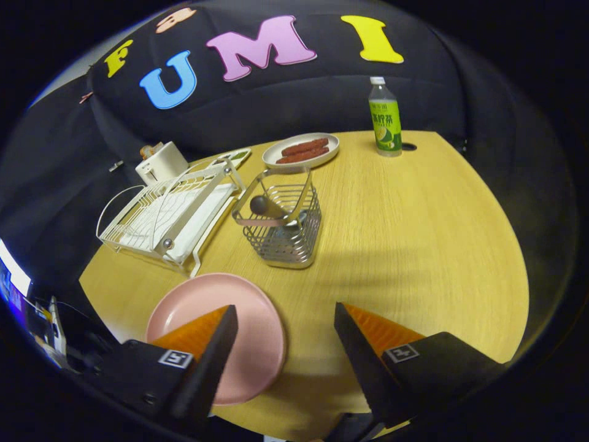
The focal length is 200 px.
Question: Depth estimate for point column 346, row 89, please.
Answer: 20.2 inches

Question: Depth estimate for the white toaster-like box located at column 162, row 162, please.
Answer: 21.2 inches

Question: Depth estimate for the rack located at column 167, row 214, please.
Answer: 18.1 inches

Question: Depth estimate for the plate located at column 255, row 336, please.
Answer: 7.1 inches

